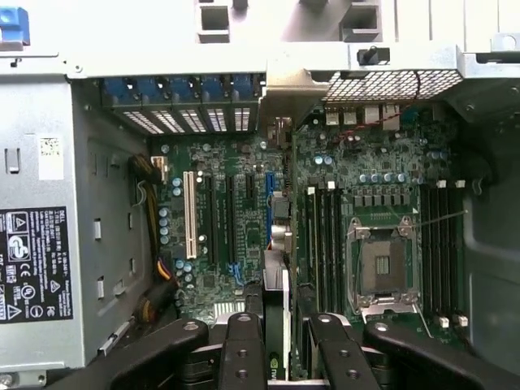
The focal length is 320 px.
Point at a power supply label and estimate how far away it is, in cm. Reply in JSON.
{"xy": [32, 263], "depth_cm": 17.8}
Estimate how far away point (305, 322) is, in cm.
11.5
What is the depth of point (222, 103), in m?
0.223
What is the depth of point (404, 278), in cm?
33.7
